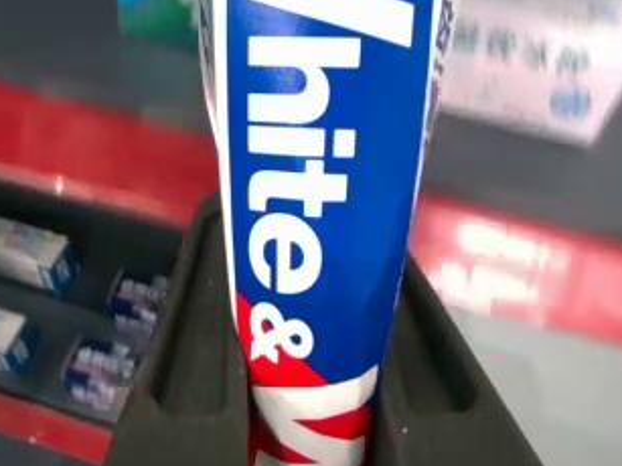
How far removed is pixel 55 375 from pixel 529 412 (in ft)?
3.106

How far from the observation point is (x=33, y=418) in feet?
2.317

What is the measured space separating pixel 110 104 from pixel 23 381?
1.730 feet

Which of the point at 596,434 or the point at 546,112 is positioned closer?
the point at 546,112

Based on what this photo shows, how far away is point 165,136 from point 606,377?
1.320m

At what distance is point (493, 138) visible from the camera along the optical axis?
30.5 cm

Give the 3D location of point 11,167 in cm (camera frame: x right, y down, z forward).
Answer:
(-12.8, -2.8, 27.1)

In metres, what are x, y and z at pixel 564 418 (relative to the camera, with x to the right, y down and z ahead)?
(0.482, 0.357, 1.327)

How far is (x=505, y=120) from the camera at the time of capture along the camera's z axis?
0.305 meters

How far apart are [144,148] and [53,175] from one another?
0.130 feet

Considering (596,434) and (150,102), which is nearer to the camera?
(150,102)

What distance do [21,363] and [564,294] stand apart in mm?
617

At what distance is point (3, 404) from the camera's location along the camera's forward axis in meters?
0.704

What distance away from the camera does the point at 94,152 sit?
10.82 inches

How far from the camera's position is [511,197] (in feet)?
0.931

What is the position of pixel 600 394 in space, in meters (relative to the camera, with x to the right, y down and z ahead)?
(0.564, 0.317, 1.362)

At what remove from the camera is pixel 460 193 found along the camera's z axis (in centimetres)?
28.1

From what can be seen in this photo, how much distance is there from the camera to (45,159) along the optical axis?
0.272m

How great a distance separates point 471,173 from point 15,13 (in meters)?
0.227

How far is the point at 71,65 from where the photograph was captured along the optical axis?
29.5cm

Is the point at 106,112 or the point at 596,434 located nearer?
the point at 106,112
